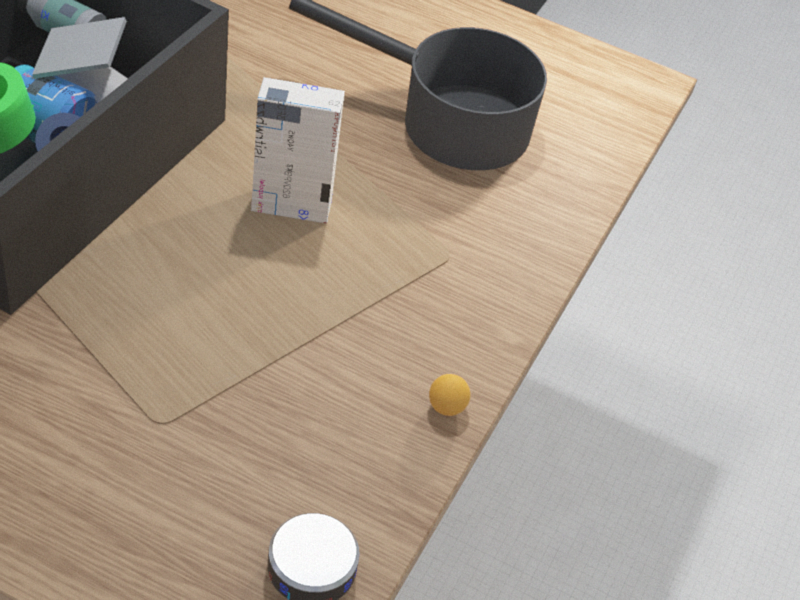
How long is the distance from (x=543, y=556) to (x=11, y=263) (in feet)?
3.822

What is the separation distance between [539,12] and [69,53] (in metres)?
1.921

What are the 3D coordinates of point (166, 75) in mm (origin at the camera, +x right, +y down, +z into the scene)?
(-261, -251, 1514)

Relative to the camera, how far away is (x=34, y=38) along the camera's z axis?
69.17 inches

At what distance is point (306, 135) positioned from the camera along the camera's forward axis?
1502mm

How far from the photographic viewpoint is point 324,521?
50.68 inches

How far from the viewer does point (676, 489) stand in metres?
2.382

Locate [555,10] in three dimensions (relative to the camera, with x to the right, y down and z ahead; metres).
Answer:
(0.379, -0.706, 3.301)

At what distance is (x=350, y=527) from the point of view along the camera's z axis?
52.26 inches

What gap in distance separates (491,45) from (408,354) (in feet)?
1.591

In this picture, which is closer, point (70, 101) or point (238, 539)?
point (238, 539)

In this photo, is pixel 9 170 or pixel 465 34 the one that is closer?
pixel 9 170

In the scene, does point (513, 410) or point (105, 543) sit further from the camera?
point (513, 410)

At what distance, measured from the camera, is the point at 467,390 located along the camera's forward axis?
1414mm

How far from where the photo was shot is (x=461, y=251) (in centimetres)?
160.0

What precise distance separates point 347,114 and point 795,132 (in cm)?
167.5

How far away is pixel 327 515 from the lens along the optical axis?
1296mm

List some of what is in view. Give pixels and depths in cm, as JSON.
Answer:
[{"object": "ball", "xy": [449, 394], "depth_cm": 140.3}, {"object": "box", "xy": [296, 149], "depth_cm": 151.9}]
